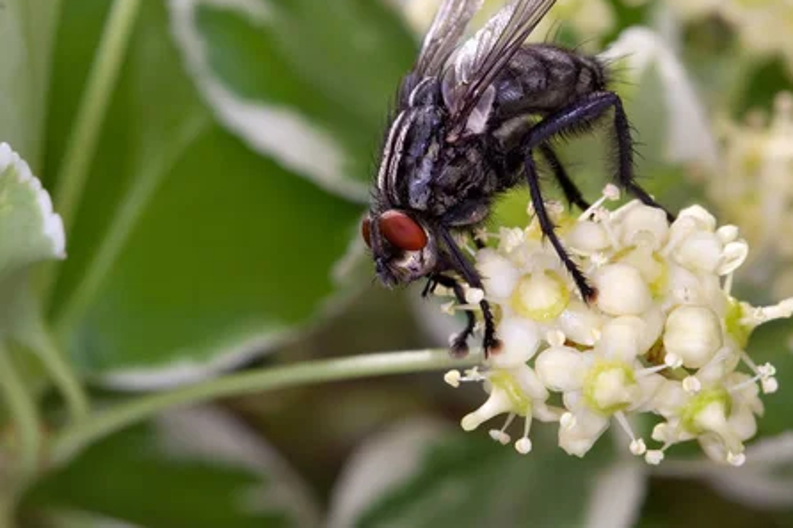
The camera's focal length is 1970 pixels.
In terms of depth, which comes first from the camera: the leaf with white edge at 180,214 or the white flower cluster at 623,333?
the white flower cluster
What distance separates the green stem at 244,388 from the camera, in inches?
~2.5 inches
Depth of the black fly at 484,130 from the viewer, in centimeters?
~6.0 centimeters
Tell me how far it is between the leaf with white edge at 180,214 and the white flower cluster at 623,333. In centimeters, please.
~2.6 centimeters
